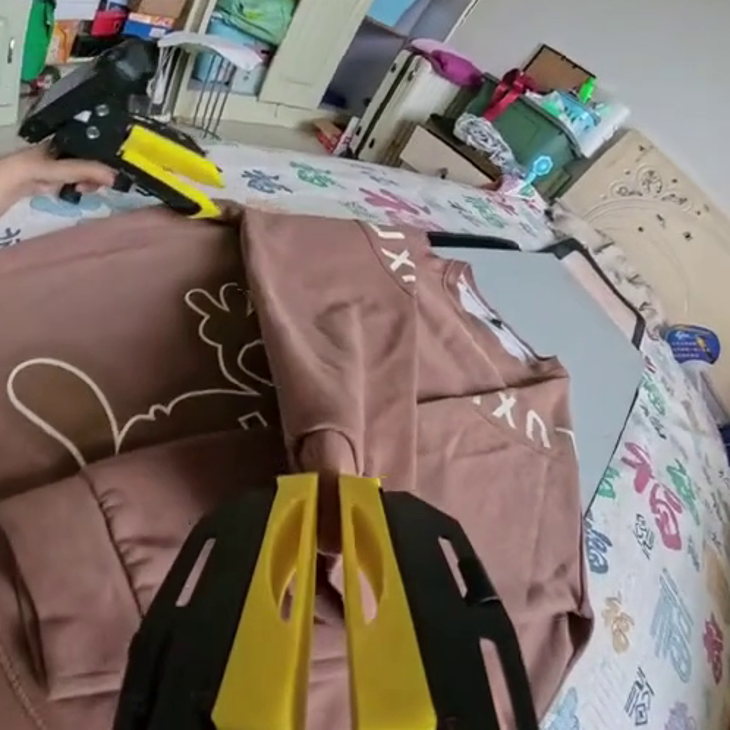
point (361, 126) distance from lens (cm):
308.8
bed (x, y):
(654, 595)
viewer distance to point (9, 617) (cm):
18.6
